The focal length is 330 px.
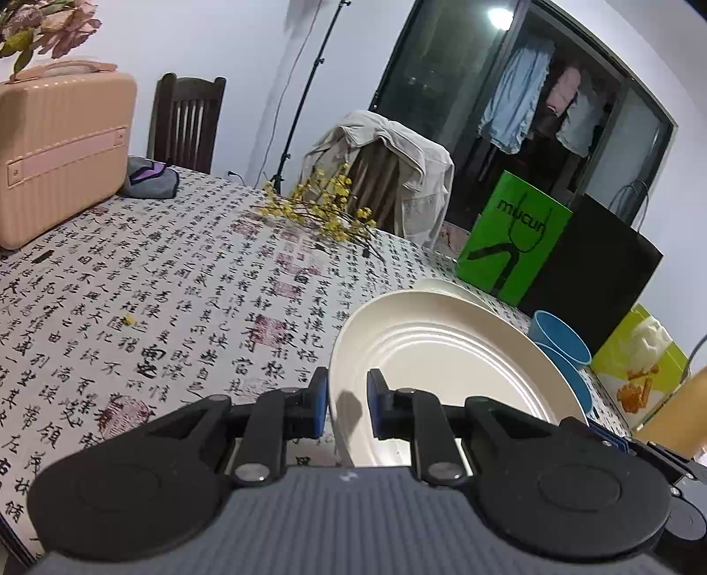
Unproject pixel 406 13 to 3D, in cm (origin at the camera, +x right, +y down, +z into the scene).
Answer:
(34.4, -172.3, 144.9)

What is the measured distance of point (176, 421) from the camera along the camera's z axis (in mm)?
76

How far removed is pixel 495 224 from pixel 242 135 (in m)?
1.45

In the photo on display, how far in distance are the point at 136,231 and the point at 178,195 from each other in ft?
0.60

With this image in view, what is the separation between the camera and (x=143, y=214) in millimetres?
500

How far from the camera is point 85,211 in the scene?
433mm

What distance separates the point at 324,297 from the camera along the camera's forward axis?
1.626 ft

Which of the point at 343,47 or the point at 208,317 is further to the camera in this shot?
the point at 343,47

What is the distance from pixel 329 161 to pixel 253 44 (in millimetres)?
695

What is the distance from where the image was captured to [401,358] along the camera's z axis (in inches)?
7.80

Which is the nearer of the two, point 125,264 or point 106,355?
point 106,355

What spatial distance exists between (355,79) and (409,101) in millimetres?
427

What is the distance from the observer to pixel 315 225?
709mm

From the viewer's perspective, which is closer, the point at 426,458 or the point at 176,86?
the point at 426,458

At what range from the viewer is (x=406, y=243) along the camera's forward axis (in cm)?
81.3

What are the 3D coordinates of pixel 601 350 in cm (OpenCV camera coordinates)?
(61.6, 13.6, 63.0)

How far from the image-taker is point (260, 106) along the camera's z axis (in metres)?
1.63
